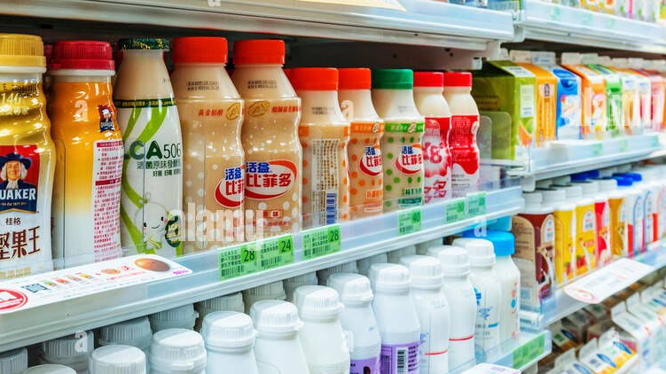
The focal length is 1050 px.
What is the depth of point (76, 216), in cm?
71.4
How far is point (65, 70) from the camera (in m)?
0.715
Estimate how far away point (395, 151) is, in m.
1.031
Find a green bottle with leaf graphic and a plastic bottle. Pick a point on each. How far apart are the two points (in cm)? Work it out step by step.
Green bottle with leaf graphic: at (149, 150), depth ~ 77.2 cm
Plastic bottle: at (11, 159), depth ~ 66.3 cm
Difference across the image ~ 8.3 cm
Depth difference = 77.2 - 66.3 = 10.9 cm
Straight-line distance = sqrt(difference across the image**2 + depth difference**2) = sqrt(8.3**2 + 10.9**2) = 13.7 cm
